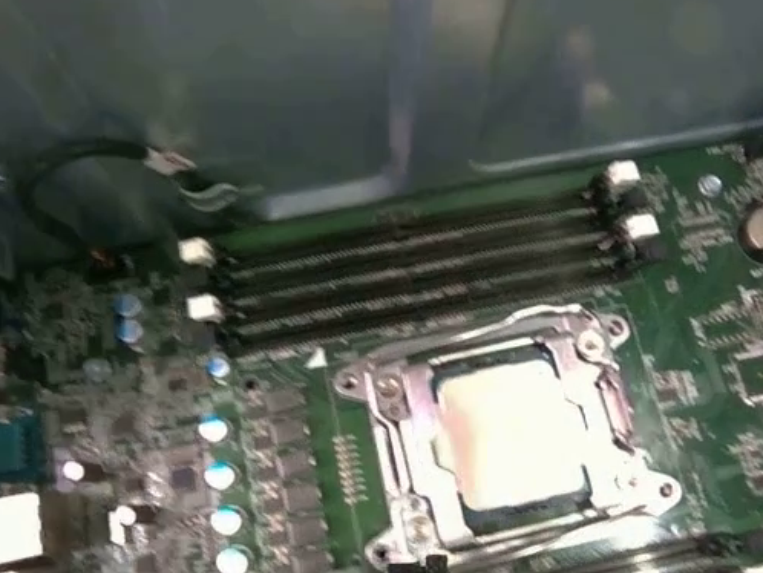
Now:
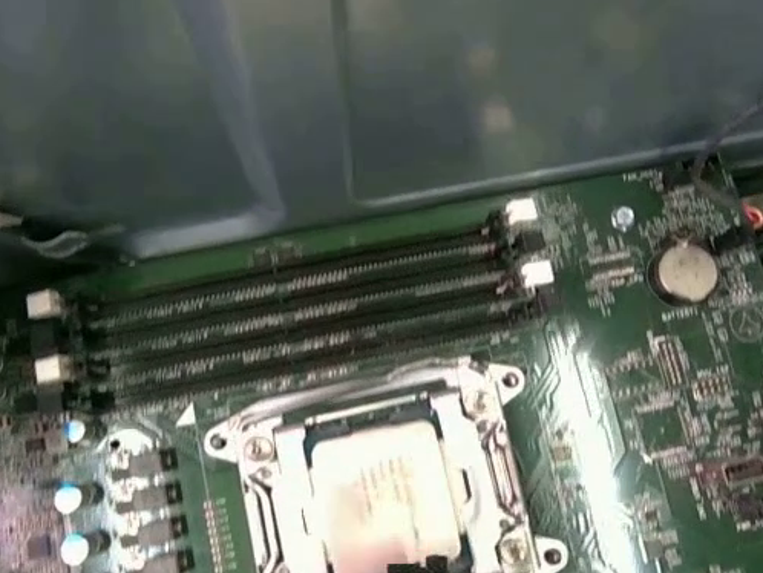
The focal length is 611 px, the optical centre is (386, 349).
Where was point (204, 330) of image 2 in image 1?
[332, 281]
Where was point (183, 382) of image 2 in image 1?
[313, 328]
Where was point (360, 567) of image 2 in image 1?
[489, 496]
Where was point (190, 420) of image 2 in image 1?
[320, 363]
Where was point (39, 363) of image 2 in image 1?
[194, 301]
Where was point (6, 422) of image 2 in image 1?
[150, 363]
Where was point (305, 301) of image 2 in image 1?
[425, 256]
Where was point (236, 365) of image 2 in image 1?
[362, 313]
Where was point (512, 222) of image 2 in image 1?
[617, 182]
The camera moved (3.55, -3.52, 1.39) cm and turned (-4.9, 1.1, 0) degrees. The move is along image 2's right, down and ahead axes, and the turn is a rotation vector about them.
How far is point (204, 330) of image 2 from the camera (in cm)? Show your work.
In image 1: (332, 281)
Lens distortion: small
Without the rotation = (332, 281) rotated by (4.9, -1.1, 0) degrees = (319, 227)
Shift in x = 319 − 204 = 115 px
Pixels from centre = 319 − 386 = -67 px
Depth = (focal length × move right − pixels from centre × move ahead) ÷ shift = (611 × 3.55 − (-67) × 1.39) ÷ 115 = (2169.05 − (-93.13)) ÷ 115 = 2262.18 ÷ 115 = 19.7 cm
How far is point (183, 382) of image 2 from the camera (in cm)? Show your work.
In image 1: (313, 328)
Lens distortion: small
Without the rotation = (313, 328) rotated by (4.9, -1.1, 0) degrees = (301, 275)
Shift in x = 301 − 183 = 118 px
Pixels from centre = 301 − 386 = -85 px
Depth = (focal length × move right − pixels from centre × move ahead) ÷ shift = (611 × 3.55 − (-85) × 1.39) ÷ 118 = (2169.05 − (-118.15)) ÷ 118 = 2287.2 ÷ 118 = 19.4 cm
